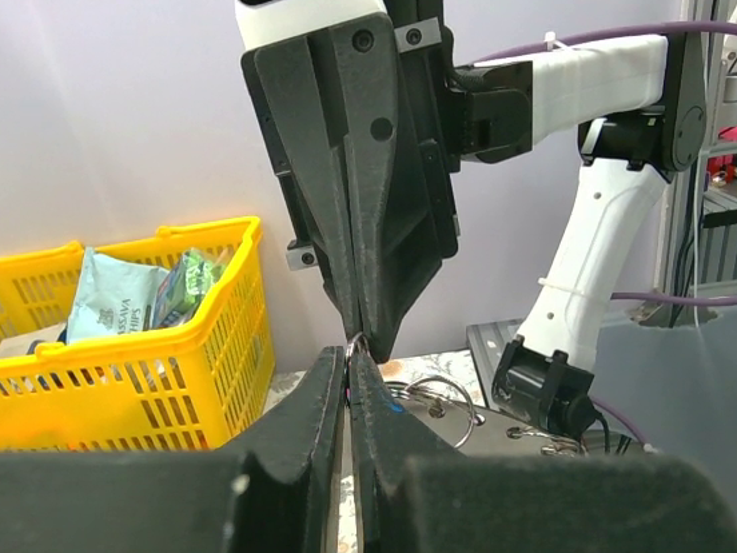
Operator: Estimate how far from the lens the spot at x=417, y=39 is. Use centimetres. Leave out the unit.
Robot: 21
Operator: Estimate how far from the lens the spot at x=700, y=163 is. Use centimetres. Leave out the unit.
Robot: 68
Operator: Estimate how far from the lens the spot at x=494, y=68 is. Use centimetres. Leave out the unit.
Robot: 32
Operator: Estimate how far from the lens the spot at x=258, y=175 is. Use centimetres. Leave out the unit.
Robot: 74
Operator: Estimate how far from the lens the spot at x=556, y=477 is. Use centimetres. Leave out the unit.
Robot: 3
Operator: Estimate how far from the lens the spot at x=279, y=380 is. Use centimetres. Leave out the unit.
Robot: 79
